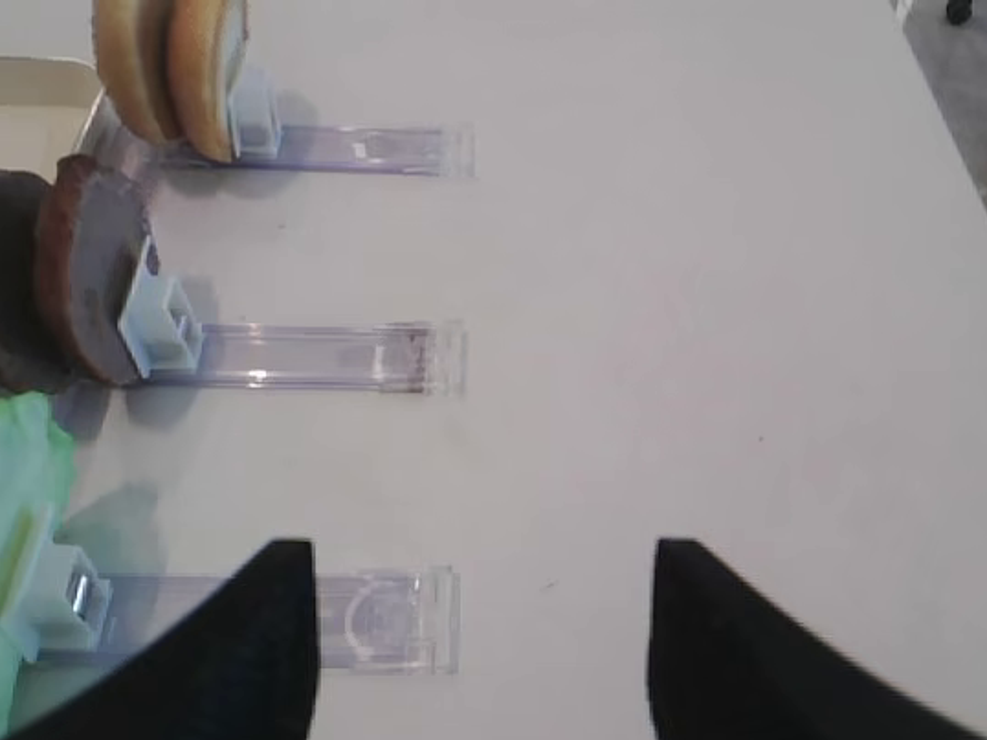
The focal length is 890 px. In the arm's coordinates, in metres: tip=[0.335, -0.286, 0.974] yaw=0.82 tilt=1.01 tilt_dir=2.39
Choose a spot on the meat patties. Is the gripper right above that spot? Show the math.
Meat patties: pixel (43, 276)
Spot straight below the gripper: below the image
Gap right in the image ≈ -0.141 m
Gap up in the image ≈ 0.163 m
Image right, in the arm's axes = (cos(yaw), sin(yaw)) = (cos(0.82), sin(0.82)) = (0.682, 0.731)
Image up, in the arm's axes = (-sin(yaw), cos(yaw)) = (-0.731, 0.682)
Move = gap right × image right + gap up × image up = -0.141 × (0.682, 0.731) + 0.163 × (-0.731, 0.682) = (-0.215, 0.008) m
Target = tip + move = (0.335, -0.286) + (-0.215, 0.008) = (0.120, -0.278) m
Length of the move = √((-0.215)² + 0.008²) = 0.215 m
Lined up (within 0.02 m)? 0.215 ≥ 0.02, so no
